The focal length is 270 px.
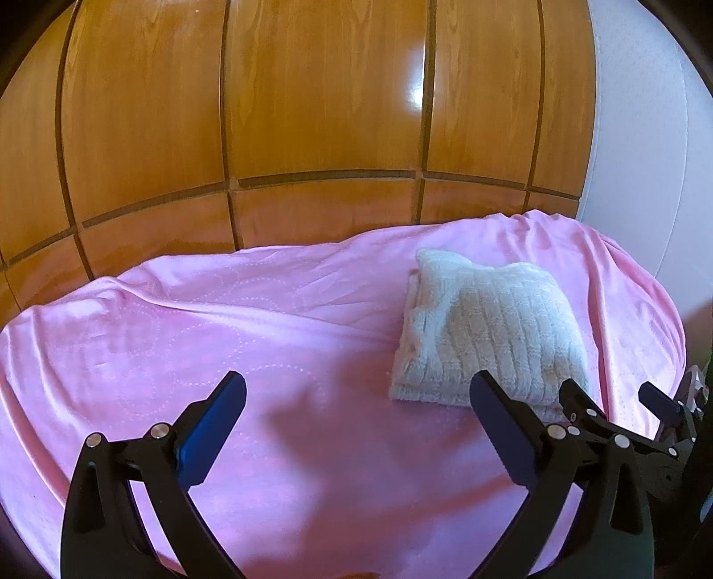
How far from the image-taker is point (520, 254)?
1.664 feet

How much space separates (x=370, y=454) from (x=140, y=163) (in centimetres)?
60.0

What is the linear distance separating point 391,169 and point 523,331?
0.43 meters

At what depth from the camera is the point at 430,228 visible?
574 mm

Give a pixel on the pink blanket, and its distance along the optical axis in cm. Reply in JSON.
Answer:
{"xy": [223, 321], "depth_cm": 33.5}

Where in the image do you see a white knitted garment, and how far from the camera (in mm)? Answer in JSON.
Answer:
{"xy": [486, 330], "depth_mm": 246}

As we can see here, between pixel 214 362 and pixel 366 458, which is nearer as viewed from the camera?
pixel 366 458

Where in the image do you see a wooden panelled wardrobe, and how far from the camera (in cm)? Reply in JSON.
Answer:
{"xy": [268, 112], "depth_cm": 39.8}

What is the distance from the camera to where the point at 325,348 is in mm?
313

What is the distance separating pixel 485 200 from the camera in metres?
0.63

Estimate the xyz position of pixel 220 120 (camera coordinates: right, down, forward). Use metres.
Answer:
(-0.250, -0.321, 0.378)

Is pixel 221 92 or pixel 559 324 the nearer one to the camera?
pixel 559 324

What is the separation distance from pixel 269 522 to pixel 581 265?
726 millimetres

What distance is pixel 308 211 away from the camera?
1.724 ft

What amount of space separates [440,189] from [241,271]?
0.46m

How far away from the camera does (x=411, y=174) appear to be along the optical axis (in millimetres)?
545

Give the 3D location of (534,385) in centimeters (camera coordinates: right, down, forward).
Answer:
(16.1, 8.1, 20.2)

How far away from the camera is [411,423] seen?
22.9 centimetres

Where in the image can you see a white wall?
[637, 134]

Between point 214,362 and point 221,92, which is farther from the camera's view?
point 221,92

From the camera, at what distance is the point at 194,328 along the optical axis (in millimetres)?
320
